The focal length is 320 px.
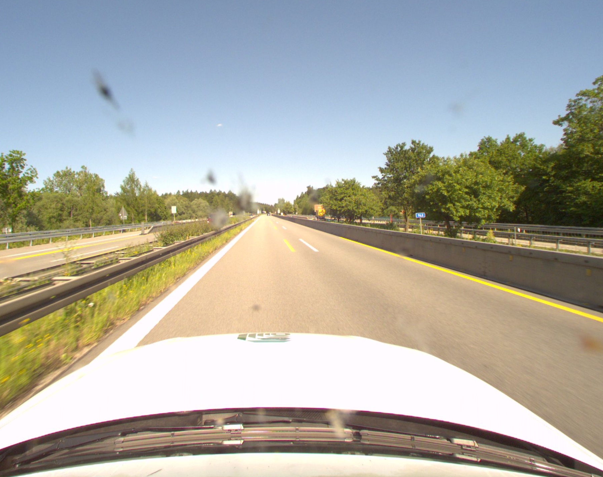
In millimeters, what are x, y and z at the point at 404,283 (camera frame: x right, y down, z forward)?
(2076, 898, 7167)

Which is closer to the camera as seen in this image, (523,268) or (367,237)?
(523,268)

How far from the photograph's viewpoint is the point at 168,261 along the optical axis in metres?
8.04

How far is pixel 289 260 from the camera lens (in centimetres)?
1033

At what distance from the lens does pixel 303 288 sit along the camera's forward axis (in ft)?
21.9

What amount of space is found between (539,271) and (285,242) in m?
11.1

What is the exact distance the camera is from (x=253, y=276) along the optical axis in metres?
7.83

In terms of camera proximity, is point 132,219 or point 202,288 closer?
point 202,288

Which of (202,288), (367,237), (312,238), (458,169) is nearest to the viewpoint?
(202,288)

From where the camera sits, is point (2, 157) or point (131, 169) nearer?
point (2, 157)

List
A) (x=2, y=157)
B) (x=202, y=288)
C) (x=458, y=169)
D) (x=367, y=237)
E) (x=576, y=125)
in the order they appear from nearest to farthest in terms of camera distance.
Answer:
(x=202, y=288)
(x=367, y=237)
(x=458, y=169)
(x=2, y=157)
(x=576, y=125)

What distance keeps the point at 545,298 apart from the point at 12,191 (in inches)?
1365

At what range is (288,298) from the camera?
19.1ft

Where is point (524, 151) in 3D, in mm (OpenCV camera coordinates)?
(27778, -11102, 44340)

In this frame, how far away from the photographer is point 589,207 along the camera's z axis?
34.4 meters

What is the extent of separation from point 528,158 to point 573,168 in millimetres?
9143

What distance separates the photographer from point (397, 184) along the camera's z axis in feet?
100

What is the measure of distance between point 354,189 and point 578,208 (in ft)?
75.3

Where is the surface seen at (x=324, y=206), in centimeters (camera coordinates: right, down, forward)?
(388, -586, 6075)

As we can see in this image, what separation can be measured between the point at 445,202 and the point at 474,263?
13.9 m

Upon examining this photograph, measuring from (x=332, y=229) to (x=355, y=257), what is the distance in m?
12.2

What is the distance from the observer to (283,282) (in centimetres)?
711

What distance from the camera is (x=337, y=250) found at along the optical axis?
42.5ft
